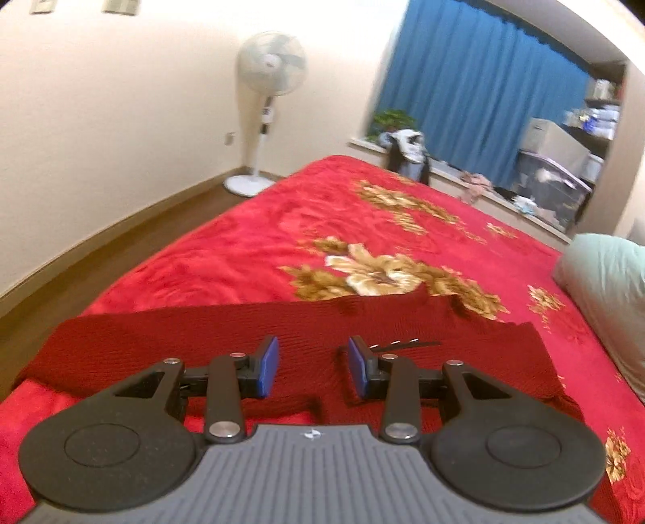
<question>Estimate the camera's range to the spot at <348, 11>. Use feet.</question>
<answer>4.7 feet</answer>
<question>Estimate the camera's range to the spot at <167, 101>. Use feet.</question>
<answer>3.9 feet</answer>
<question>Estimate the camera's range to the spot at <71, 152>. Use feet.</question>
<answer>2.6 feet</answer>
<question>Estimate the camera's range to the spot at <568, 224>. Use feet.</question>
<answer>5.7 feet</answer>
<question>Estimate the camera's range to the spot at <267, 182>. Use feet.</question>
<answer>7.0 feet</answer>
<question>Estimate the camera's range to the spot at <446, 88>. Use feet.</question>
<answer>6.7 feet</answer>
